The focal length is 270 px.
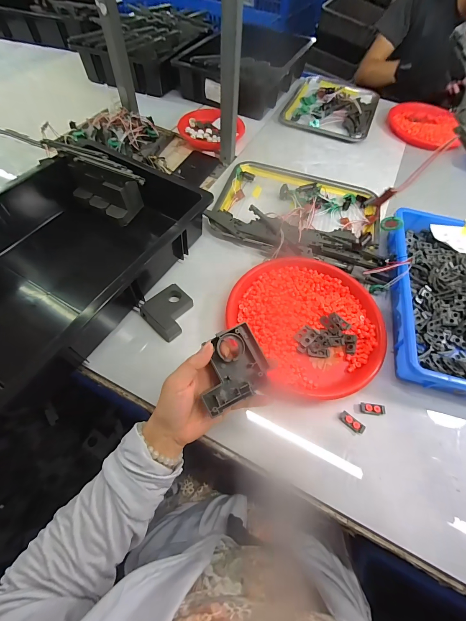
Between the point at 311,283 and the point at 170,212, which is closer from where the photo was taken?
the point at 311,283

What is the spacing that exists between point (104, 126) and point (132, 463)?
82.0 cm

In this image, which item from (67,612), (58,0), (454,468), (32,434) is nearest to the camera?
(67,612)

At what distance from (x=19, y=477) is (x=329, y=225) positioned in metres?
0.97

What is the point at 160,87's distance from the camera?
0.88 m

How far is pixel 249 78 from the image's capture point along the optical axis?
0.78 meters

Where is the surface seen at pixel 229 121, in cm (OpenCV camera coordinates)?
(-0.8, -44.2, 63.2)

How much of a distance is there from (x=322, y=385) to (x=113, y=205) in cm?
52.1

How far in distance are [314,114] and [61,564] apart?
1.12 m

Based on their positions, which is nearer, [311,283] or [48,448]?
[311,283]

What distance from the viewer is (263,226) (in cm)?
55.2

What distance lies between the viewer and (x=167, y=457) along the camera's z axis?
292 mm

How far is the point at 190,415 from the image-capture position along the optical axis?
0.29 m

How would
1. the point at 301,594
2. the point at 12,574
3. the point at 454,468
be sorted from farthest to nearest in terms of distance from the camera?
1. the point at 454,468
2. the point at 301,594
3. the point at 12,574

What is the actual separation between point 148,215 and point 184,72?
558 millimetres

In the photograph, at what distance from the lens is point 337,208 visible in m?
0.62

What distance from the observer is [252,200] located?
2.062 feet

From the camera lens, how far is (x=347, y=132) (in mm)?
817

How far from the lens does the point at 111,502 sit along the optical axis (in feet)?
0.91

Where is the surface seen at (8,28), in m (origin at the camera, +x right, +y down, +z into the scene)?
(-0.915, -1.152, 1.103)

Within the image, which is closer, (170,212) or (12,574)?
(12,574)

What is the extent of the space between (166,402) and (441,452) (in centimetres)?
40.3

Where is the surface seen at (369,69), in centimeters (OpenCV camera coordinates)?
(50.0, -88.5, 99.2)
